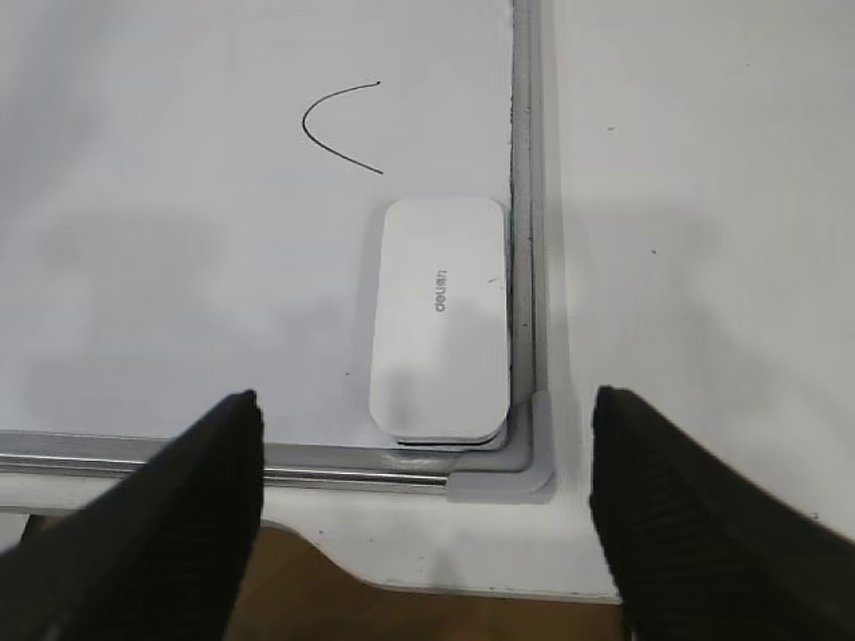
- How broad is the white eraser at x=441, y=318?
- 2.3 inches
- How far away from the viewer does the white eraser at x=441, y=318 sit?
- 11.3 inches
